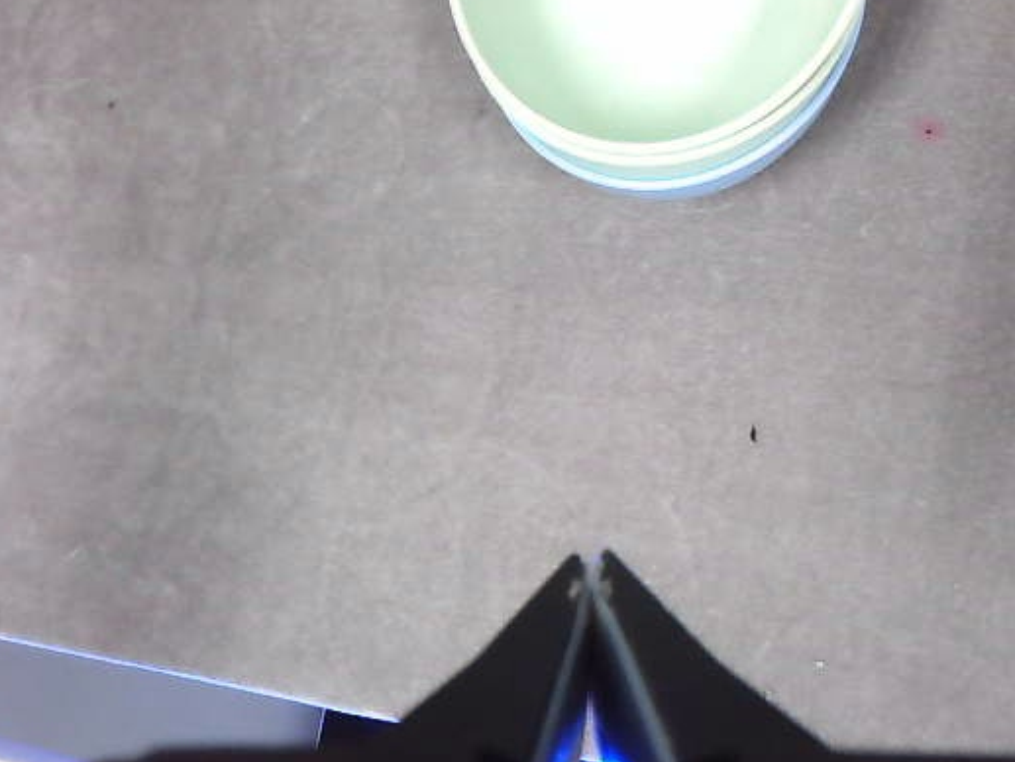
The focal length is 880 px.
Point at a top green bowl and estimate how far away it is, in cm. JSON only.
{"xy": [627, 46], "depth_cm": 37.1}
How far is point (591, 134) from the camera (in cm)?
34.6
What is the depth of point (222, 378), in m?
0.40
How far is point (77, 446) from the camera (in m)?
0.41
